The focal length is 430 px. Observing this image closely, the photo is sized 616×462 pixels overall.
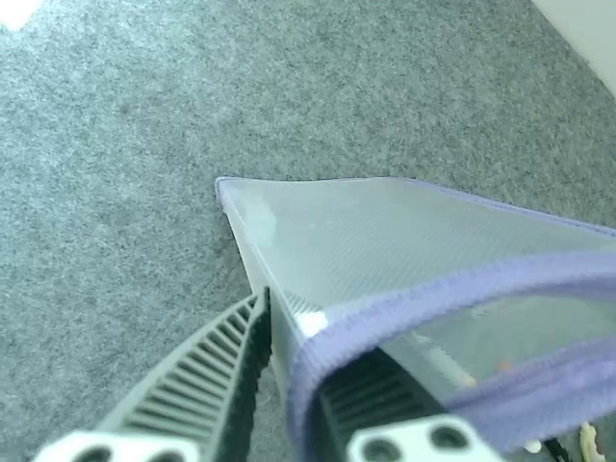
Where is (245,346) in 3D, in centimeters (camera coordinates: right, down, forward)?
(-1.5, 2.9, 11.0)

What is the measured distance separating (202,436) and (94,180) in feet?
0.718

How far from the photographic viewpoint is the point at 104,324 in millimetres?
248

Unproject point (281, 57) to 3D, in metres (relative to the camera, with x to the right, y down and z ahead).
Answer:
(-0.018, -0.123, 0.307)

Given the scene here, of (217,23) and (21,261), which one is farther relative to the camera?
(217,23)

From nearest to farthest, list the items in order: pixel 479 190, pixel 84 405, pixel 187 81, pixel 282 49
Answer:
pixel 84 405 → pixel 187 81 → pixel 282 49 → pixel 479 190

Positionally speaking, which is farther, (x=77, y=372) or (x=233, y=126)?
(x=233, y=126)

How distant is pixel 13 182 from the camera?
246mm

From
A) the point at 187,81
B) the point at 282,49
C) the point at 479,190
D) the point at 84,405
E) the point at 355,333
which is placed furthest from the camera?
the point at 479,190

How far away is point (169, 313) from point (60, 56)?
0.169 meters

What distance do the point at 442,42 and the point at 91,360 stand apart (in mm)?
337

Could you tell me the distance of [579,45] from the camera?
0.391 m

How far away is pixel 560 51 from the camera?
38.8 cm

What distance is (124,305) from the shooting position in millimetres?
252

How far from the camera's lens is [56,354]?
23.9 centimetres

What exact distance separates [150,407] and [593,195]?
40.2 centimetres

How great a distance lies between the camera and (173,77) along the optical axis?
0.282 meters

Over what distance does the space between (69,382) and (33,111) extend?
157 mm

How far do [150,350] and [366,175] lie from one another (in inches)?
7.16

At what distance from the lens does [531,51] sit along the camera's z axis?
377 mm

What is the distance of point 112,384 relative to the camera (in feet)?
0.801

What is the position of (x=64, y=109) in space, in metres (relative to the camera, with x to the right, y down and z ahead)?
(-0.144, -0.073, 0.260)

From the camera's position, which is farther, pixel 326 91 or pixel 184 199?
pixel 326 91
